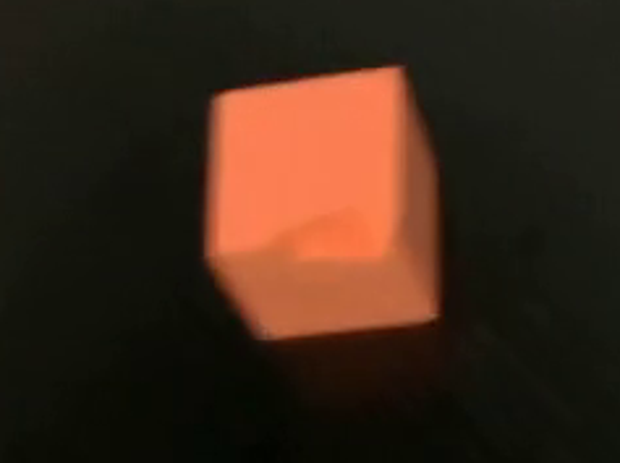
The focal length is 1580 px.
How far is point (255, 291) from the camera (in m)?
0.302
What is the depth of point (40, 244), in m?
0.341
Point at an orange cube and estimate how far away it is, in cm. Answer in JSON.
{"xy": [323, 168], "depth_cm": 28.7}
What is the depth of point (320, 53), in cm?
34.6
